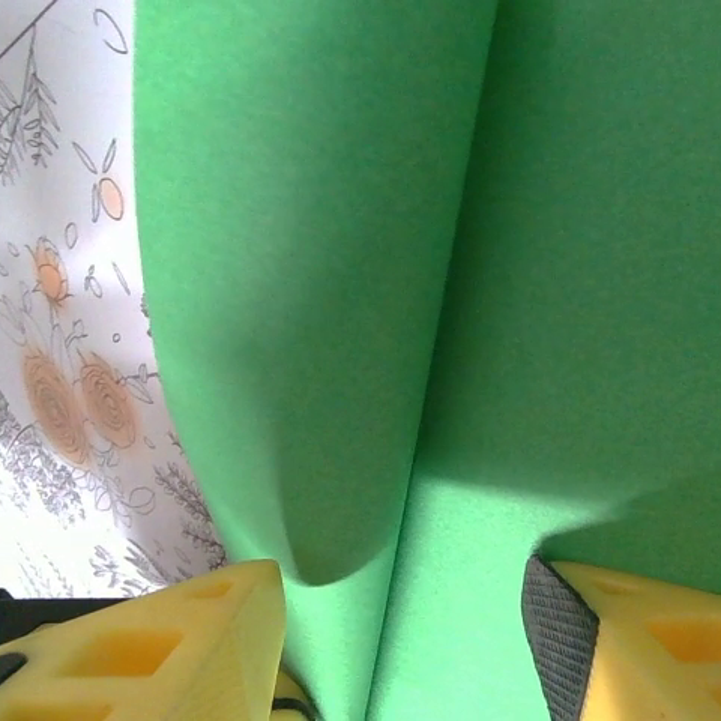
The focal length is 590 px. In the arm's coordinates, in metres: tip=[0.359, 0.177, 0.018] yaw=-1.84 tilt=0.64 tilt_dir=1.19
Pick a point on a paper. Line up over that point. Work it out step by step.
Paper: at (618, 256)
Where the gripper would land: (452, 550)
Offset right in the image ≈ 0.023 m
Offset up in the image ≈ 0.053 m
Image right, in the arm's axes = (cos(yaw), sin(yaw)) = (cos(-1.84), sin(-1.84)) = (-0.266, -0.964)
Image up, in the arm's axes = (-sin(yaw), cos(yaw)) = (0.964, -0.266)
Move = offset right × image right + offset up × image up = 0.023 × (-0.266, -0.964) + 0.053 × (0.964, -0.266) = (0.045, -0.036) m
New position = tip + move = (0.359, 0.177) + (0.045, -0.036) = (0.404, 0.141) m
Length of the move = √(0.045² + (-0.036)²) = 0.058 m
Lined up before the move (within 0.02 m)? 0.058 ≥ 0.02, so no
